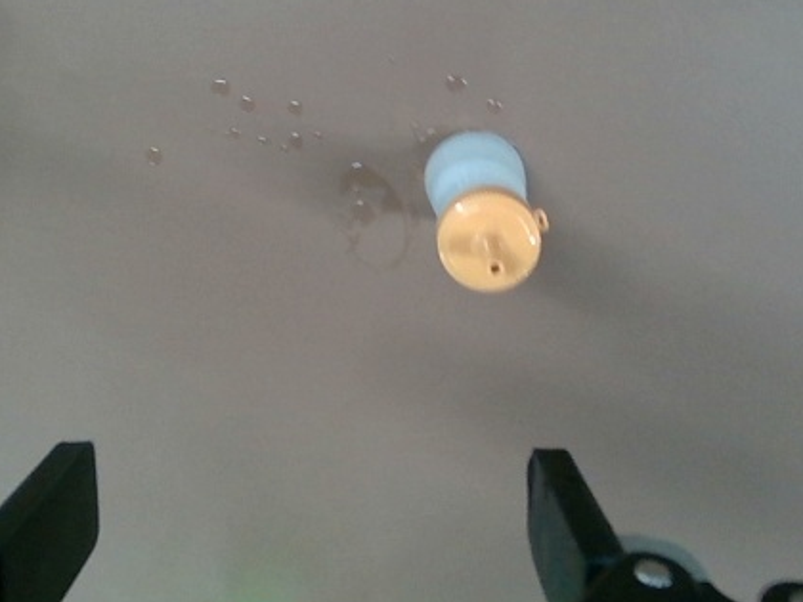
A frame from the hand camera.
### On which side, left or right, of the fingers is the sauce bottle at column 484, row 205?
Right

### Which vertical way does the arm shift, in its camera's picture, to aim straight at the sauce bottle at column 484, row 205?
Up

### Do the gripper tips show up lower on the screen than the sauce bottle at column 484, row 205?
Yes

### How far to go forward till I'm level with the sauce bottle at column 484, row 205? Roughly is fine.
Around 219 millimetres

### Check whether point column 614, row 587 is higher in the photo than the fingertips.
No

